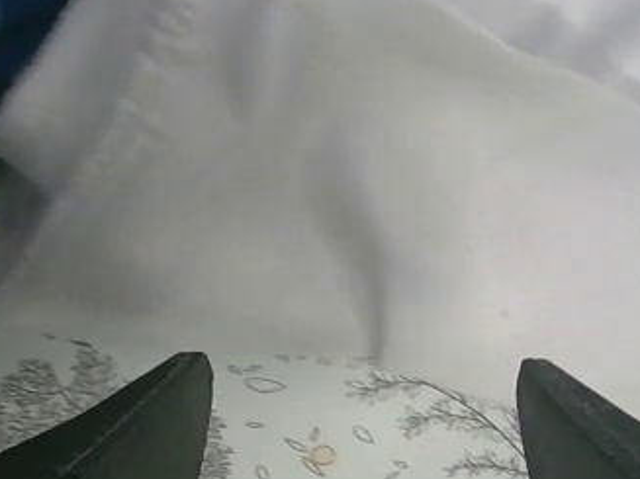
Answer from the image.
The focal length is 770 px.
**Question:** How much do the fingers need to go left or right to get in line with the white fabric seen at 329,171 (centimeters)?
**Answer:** Left by 0.9 cm

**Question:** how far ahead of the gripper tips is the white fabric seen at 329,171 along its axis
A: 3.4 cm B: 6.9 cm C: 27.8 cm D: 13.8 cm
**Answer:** B

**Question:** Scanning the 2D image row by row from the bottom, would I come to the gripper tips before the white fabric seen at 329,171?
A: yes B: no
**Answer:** A

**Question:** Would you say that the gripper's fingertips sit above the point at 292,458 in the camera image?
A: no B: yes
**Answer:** B

